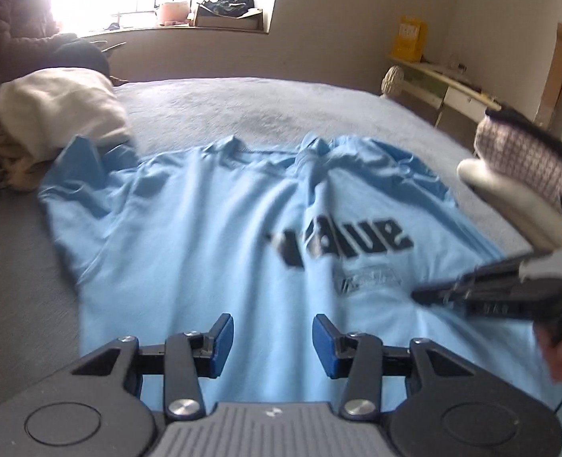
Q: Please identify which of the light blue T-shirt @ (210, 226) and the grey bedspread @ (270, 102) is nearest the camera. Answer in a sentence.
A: Comparing the light blue T-shirt @ (210, 226) and the grey bedspread @ (270, 102), the smaller distance from the camera belongs to the light blue T-shirt.
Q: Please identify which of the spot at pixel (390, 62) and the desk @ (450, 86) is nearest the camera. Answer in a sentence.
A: Comparing the spot at pixel (390, 62) and the desk @ (450, 86), the smaller distance from the camera belongs to the desk @ (450, 86).
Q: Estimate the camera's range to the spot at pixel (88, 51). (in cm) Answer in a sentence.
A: The distance between the lens and the spot at pixel (88, 51) is 41.5 cm.
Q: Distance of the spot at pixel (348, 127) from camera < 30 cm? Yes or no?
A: No
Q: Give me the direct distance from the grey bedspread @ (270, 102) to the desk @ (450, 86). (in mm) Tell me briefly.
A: The grey bedspread @ (270, 102) and the desk @ (450, 86) are 1134 mm apart.
